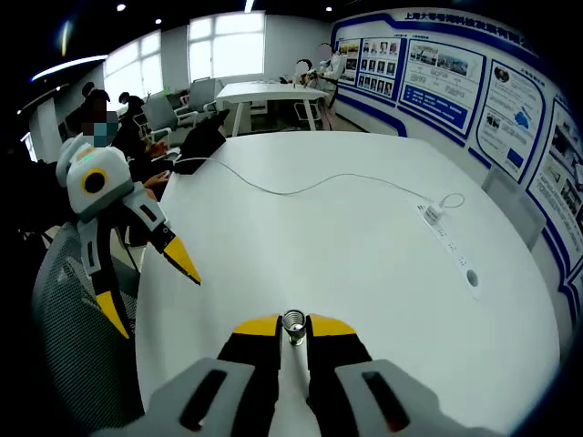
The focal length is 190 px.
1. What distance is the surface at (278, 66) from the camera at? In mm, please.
around 3068 mm
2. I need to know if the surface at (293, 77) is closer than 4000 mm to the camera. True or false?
true
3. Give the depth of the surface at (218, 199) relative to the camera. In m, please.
around 0.368 m
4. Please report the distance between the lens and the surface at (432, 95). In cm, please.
around 140.8 cm
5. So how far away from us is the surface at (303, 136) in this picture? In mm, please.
around 629 mm
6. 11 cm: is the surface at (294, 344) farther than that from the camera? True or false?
true
